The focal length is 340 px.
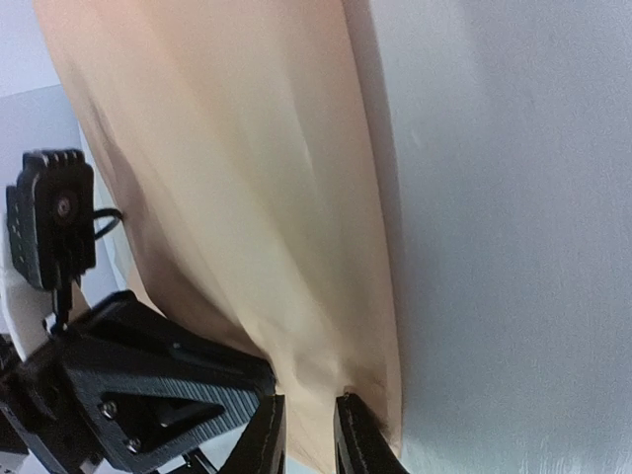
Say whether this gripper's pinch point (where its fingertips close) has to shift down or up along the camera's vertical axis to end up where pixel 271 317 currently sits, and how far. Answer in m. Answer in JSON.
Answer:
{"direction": "up", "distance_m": 0.025}

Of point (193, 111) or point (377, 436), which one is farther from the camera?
point (193, 111)

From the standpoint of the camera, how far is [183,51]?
3.51 inches

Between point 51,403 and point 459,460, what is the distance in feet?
0.468

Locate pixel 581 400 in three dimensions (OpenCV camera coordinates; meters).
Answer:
(0.047, 0.028, 0.040)

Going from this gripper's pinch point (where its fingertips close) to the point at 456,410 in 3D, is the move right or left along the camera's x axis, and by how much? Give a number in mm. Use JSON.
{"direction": "right", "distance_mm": 31}

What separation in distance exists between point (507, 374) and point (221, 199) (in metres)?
0.093

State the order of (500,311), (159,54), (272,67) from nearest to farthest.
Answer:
1. (500,311)
2. (272,67)
3. (159,54)

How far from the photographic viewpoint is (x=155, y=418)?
0.422 feet

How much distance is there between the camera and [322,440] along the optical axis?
116mm

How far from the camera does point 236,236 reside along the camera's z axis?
4.29 inches

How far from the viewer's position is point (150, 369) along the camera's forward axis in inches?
4.38

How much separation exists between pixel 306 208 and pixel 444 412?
0.193 ft

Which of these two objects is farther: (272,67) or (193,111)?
(193,111)

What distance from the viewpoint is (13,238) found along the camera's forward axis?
0.327 feet

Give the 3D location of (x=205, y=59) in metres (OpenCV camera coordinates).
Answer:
(-0.029, -0.051, 0.085)

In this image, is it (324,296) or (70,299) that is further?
(70,299)

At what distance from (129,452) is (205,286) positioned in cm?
8.4

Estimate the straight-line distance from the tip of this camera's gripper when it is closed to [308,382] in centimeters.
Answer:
1.4

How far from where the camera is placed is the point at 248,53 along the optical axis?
7.4 cm

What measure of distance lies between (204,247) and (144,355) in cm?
4.9

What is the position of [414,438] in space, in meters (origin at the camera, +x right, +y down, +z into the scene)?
(0.029, 0.055, 0.080)

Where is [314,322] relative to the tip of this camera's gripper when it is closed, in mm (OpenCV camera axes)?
(-1, -27, 0)

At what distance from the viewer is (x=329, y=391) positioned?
0.329ft

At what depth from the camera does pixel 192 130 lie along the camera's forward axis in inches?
4.05

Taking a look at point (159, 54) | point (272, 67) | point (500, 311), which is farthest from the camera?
point (159, 54)
